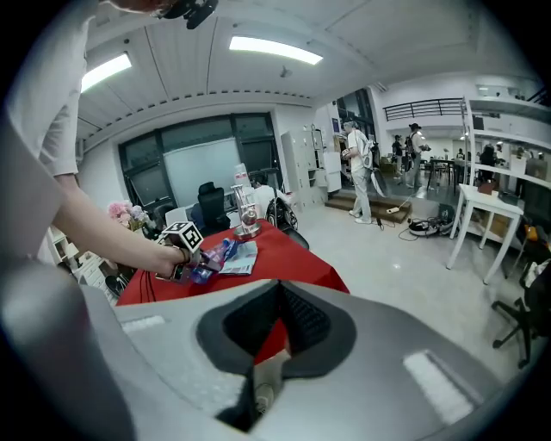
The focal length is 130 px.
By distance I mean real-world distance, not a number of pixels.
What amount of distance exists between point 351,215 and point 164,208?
3.90 metres

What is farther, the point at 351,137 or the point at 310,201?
the point at 310,201

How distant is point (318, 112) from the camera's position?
3.07 meters

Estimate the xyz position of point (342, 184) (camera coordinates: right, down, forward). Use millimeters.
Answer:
(1868, -949, 3620)

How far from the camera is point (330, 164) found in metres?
2.93

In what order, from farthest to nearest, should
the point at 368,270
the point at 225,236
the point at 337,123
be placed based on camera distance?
the point at 337,123, the point at 368,270, the point at 225,236

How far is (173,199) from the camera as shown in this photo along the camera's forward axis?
236.3cm

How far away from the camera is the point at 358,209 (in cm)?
217.0

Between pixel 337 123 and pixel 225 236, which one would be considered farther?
pixel 337 123

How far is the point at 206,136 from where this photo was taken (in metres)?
2.38

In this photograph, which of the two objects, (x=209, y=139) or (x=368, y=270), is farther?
(x=209, y=139)

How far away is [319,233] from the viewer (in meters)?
2.01

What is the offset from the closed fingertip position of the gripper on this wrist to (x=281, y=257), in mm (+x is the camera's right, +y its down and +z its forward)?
(15, 86, 321)

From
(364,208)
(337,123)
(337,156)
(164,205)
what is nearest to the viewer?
(364,208)

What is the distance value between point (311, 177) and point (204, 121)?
9.109 ft

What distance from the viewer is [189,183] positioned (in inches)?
96.62

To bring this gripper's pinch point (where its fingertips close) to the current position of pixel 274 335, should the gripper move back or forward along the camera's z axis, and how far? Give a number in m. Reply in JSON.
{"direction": "forward", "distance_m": 0.167}

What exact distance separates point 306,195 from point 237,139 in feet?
6.75

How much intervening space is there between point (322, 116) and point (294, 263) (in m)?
4.29

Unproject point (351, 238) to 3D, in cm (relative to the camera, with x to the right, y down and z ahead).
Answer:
(102.5, 30.7, 170.6)

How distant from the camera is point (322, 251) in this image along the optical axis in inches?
63.04

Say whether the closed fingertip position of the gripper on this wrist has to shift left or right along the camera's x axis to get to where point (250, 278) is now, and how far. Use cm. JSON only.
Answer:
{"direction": "left", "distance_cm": 7.7}

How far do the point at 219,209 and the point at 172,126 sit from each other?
2.23 metres

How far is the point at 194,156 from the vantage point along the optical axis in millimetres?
2374

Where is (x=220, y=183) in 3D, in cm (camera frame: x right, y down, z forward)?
(-132.7, -74.0, 276.4)

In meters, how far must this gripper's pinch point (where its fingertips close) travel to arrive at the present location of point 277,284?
0.01

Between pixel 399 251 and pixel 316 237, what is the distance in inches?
44.64
